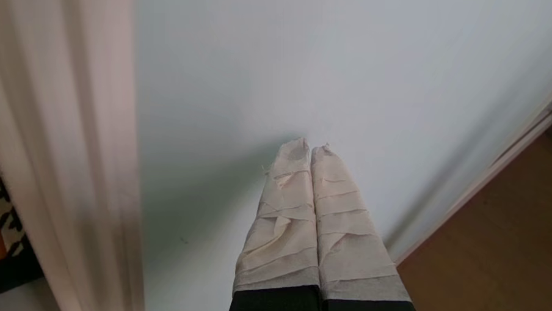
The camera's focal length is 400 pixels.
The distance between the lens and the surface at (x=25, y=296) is 13 inches.
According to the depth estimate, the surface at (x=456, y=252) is 48 inches from the camera.
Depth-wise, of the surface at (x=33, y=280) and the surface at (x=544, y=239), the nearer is the surface at (x=33, y=280).
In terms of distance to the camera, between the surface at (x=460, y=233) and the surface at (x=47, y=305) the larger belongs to the surface at (x=460, y=233).
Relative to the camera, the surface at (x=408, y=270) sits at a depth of 45 inches.
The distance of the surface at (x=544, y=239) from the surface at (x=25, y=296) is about 60 inches.
